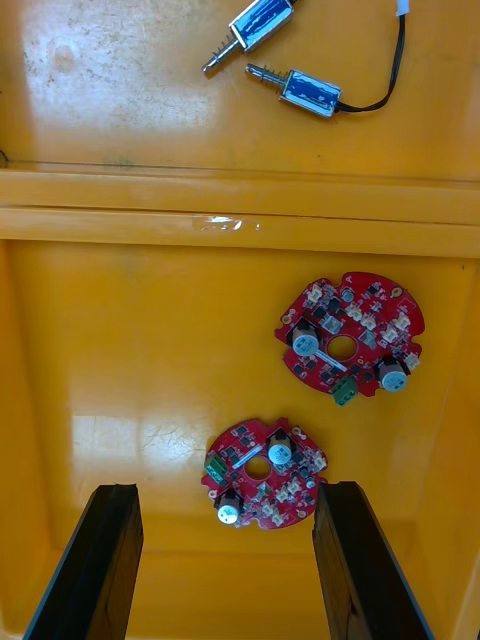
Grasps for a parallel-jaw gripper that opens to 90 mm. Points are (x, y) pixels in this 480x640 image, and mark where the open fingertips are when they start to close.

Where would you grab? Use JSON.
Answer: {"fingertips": [[277, 123], [301, 53]]}

